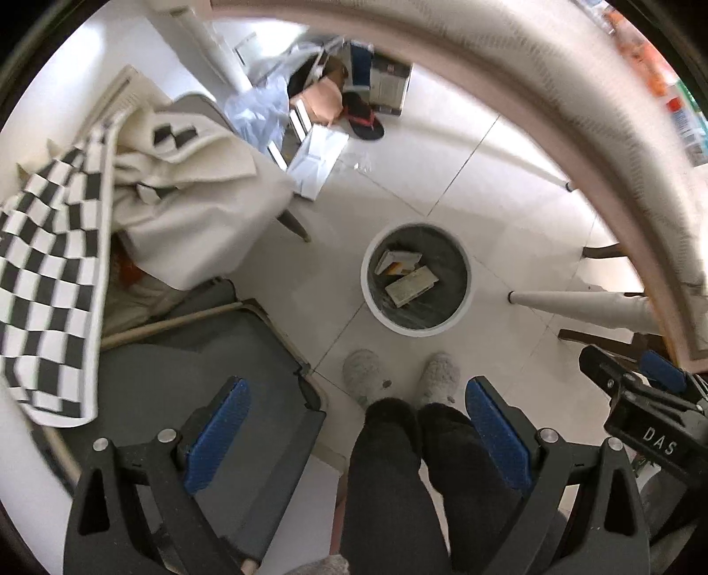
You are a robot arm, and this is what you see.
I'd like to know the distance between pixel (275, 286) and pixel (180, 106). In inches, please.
23.0 in
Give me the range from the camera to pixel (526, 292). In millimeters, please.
704 mm
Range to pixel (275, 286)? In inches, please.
32.0 in
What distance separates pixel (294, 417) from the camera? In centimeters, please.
60.7 cm
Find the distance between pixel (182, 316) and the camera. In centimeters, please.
49.7 cm
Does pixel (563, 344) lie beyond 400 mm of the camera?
yes
